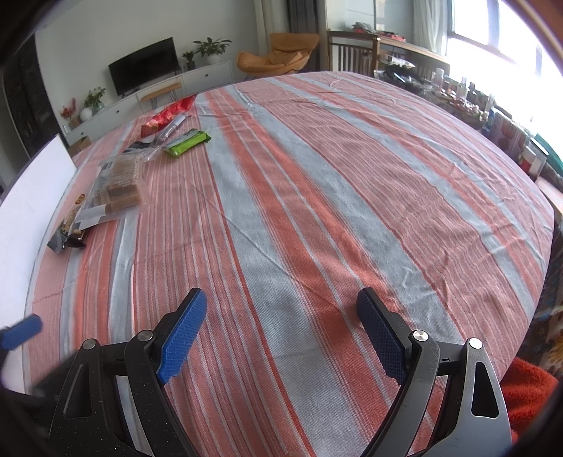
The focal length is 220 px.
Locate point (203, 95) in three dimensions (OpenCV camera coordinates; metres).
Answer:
(-0.188, -0.345, 0.442)

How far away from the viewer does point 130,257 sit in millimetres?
150

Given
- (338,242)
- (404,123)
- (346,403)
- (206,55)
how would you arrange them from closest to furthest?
(346,403), (338,242), (404,123), (206,55)

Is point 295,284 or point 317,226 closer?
point 295,284

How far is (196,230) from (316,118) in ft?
0.750

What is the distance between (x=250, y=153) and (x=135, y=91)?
116.34 inches

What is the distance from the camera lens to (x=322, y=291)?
123 mm

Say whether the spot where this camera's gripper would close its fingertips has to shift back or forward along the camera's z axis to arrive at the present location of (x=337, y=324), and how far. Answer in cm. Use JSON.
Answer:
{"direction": "back", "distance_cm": 1.9}

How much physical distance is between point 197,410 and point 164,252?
0.114 metres

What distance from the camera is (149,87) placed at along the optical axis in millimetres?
1813

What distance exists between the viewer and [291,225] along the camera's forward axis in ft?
0.514

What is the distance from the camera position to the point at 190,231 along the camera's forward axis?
0.161m

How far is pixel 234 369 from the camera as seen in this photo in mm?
98

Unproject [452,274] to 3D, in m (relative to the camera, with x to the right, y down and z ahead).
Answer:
(0.124, 0.030, 0.117)

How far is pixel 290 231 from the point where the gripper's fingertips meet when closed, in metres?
0.045

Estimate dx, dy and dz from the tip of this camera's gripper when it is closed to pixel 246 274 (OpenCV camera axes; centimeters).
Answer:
(-2.1, -1.0, 0.5)

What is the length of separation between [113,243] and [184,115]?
27.0cm

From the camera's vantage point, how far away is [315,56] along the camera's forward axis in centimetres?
184.8

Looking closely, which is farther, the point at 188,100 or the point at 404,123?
the point at 188,100

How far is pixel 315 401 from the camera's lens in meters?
0.084

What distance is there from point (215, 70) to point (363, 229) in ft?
9.285

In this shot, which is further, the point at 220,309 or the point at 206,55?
the point at 206,55

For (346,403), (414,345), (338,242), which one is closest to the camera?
(414,345)

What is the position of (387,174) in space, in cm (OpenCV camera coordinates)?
(10.7, -5.7, 18.8)

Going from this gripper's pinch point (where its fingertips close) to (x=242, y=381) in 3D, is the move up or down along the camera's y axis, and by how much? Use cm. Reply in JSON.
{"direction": "down", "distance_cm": 4.2}

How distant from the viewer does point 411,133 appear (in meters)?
0.245

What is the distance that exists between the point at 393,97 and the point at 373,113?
0.168m
